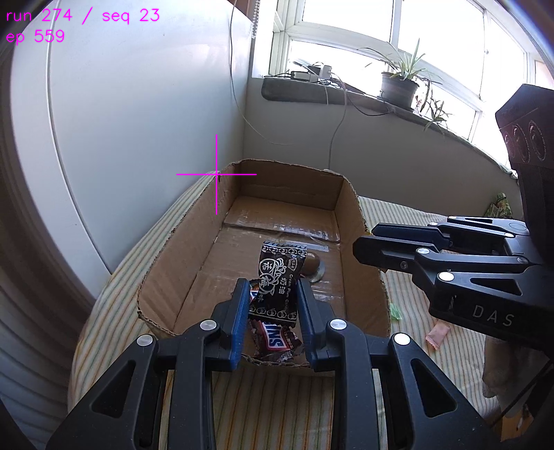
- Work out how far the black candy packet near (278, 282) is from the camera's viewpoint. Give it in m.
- 0.120 m, roughly.
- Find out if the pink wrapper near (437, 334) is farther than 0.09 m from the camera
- Yes.
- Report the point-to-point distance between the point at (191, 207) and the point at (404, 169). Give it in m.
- About 0.732 m, straight-line.
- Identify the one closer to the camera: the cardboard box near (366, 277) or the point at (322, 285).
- Should be the cardboard box near (366, 277).
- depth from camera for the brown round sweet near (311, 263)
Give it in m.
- It's roughly 0.220 m from the lens.
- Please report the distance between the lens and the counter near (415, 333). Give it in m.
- It's 0.173 m away.
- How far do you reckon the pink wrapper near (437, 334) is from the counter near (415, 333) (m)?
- It comes to 0.035 m.
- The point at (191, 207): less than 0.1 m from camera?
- No.
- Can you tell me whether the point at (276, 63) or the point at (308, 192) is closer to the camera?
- The point at (308, 192).
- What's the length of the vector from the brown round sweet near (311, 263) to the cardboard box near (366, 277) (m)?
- Somewhere around 0.064 m.
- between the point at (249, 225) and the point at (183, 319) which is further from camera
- Probably the point at (249, 225).
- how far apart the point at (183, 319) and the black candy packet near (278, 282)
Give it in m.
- approx 0.107 m
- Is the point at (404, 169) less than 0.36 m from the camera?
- No.
